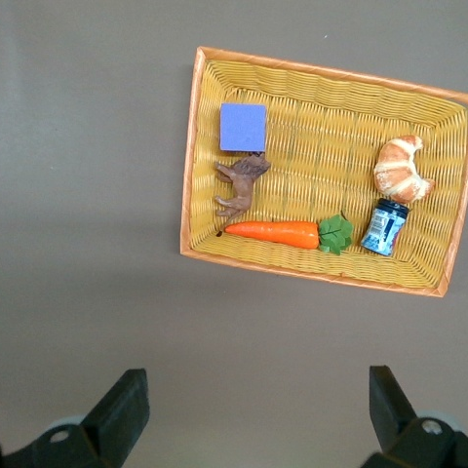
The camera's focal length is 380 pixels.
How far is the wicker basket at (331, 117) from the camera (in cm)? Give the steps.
Physical size ≈ 39.3 cm
Edges: (186, 151), (467, 197)
Size in pixels = sqrt((467 - 186)^2 + (197 - 151)^2) = 285 px
Distance from the camera = focal length * physical size / size in pixels = 380 * 39.3 / 285 = 52.4 cm
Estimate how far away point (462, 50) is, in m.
0.56
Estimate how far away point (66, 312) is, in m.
0.61
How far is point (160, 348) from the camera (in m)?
0.62
